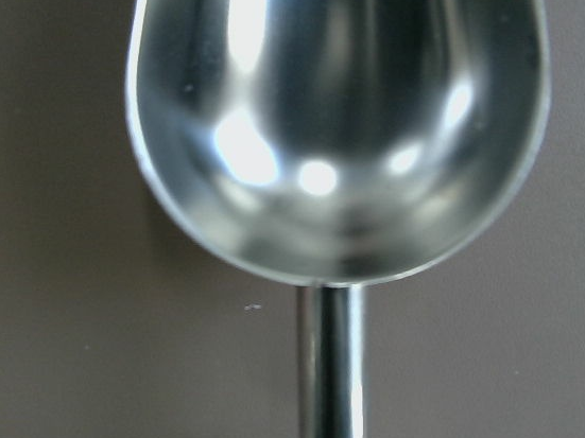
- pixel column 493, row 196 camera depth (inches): 4.6
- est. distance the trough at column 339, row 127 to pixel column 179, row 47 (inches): 1.7
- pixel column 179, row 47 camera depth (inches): 4.5
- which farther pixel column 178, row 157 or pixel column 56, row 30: pixel column 56, row 30
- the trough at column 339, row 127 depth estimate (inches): 5.0
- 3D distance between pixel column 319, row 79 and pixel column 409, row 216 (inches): 1.7
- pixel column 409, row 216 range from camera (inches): 4.6
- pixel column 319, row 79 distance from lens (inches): 5.0
